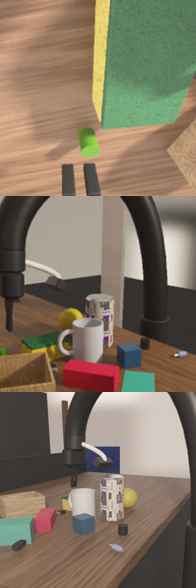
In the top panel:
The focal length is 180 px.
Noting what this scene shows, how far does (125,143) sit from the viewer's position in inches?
8.39

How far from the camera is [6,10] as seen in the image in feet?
0.37

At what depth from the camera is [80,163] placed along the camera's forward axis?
0.716ft

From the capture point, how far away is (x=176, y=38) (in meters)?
0.11

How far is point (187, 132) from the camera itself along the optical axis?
0.22 m

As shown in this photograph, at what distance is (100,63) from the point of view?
124 millimetres

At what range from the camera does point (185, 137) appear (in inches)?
8.52

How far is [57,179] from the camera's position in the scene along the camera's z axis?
228 millimetres

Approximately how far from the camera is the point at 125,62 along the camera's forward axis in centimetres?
10.9
